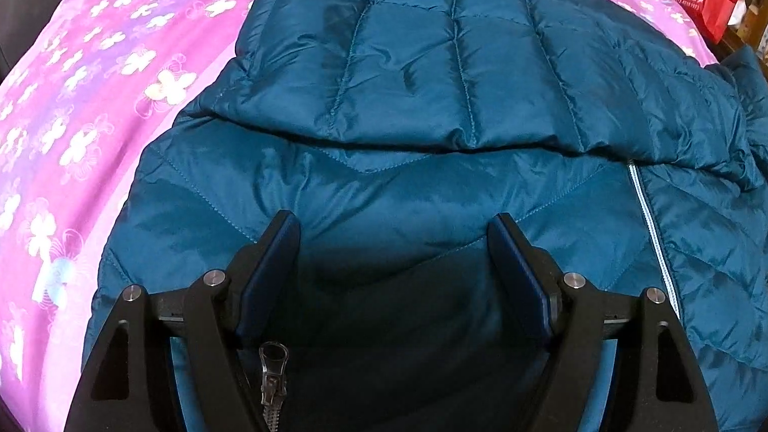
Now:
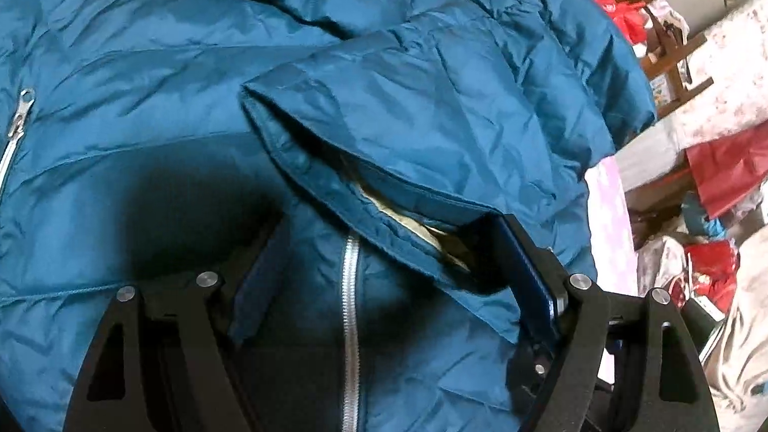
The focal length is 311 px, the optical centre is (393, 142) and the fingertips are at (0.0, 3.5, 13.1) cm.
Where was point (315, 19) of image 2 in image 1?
[588, 148]
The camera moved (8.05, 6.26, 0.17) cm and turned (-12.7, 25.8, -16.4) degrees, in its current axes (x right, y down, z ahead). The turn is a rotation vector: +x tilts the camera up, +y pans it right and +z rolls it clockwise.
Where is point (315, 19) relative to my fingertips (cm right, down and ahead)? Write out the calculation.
In image 1: (588, 148)
Lens distortion: too large to triangulate
Depth ≈ 17.4 cm
Right of the camera ≈ -4.7 cm
Down from the camera ≈ -7.4 cm
From the fingertips = (right, down, depth) − fingertips = (-4.7, -7.4, 17.4) − (0.0, 3.5, 13.1) = (-4.7, -10.9, 4.3) cm
Between the fingers? no
